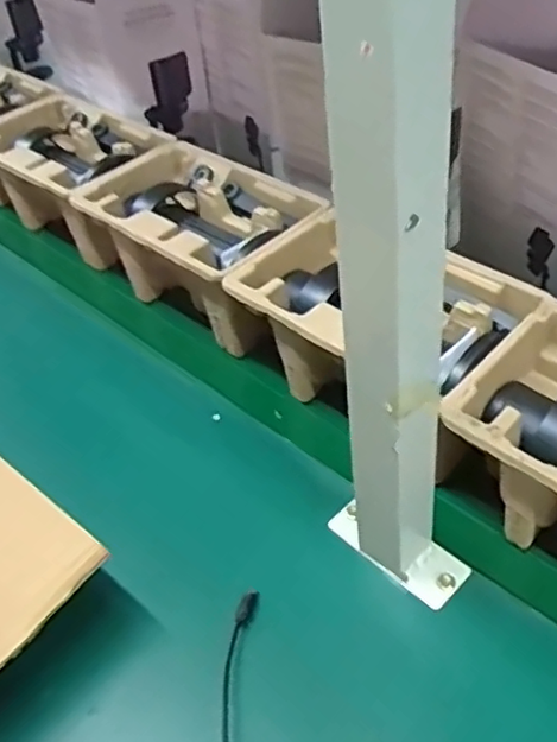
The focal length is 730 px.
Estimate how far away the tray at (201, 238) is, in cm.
73.2
